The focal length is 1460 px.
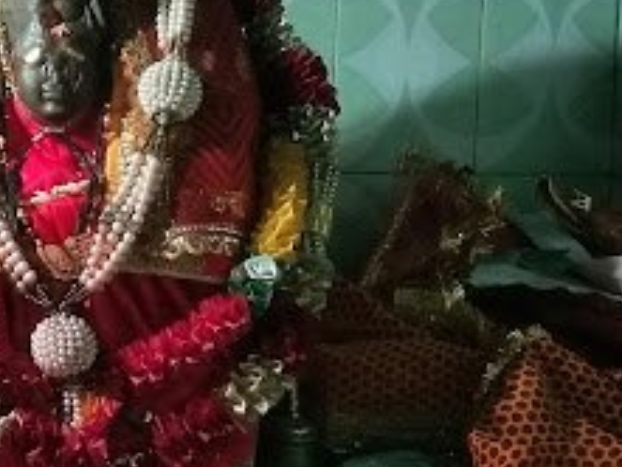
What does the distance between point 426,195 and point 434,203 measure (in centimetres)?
3

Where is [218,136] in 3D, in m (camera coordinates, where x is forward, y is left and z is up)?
(2.86, 0.18, 0.19)

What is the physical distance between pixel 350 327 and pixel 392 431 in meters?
0.26

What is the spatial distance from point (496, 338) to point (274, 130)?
26.9 inches

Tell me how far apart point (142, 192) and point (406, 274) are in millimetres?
910

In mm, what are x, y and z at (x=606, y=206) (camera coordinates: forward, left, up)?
(3651, -688, 59)

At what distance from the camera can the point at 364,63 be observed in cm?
388

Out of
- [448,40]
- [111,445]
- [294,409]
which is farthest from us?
[448,40]

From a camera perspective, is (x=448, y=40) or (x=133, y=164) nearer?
(x=133, y=164)

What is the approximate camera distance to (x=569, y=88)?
13.2 ft

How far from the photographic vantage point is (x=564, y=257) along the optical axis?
11.6ft

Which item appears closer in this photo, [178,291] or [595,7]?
[178,291]

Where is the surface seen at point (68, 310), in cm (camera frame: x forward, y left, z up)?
(270, 45, -14)

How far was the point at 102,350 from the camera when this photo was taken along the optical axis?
108 inches

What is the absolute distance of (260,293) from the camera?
2.78m

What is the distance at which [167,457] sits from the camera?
8.82ft

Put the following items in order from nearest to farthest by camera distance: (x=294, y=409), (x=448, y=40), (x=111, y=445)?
1. (x=111, y=445)
2. (x=294, y=409)
3. (x=448, y=40)

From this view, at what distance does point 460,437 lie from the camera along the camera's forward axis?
3174mm

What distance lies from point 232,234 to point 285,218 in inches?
4.3

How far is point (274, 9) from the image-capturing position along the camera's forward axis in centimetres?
309

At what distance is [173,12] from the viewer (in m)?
2.83

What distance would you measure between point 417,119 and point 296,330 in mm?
1192

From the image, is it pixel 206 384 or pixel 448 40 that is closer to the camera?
pixel 206 384
